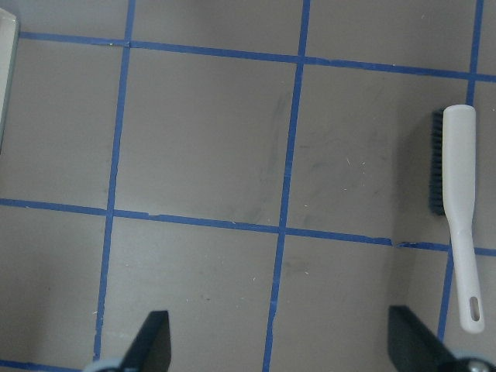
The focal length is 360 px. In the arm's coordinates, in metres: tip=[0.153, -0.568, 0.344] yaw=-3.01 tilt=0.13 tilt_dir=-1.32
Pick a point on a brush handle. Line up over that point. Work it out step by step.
Brush handle: at (459, 118)
Spot straight below the gripper: (265, 235)
Gap right in the image ≈ 0.239 m
Gap up in the image ≈ 0.144 m
Image right, in the arm's axes = (cos(yaw), sin(yaw)) = (cos(-3.01), sin(-3.01)) = (-0.991, -0.131)
Image up, in the arm's axes = (-sin(yaw), cos(yaw)) = (0.131, -0.991)
Move = gap right * image right + gap up * image up = 0.239 * (-0.991, -0.131) + 0.144 * (0.131, -0.991) = (-0.218, -0.174) m
Target = tip + move = (0.153, -0.568) + (-0.218, -0.174) = (-0.065, -0.742) m
Distance to move = sqrt((-0.218)^2 + (-0.174)^2) = 0.279 m
Lined up to begin with (within 0.02 m)? 0.279 >= 0.02, so no
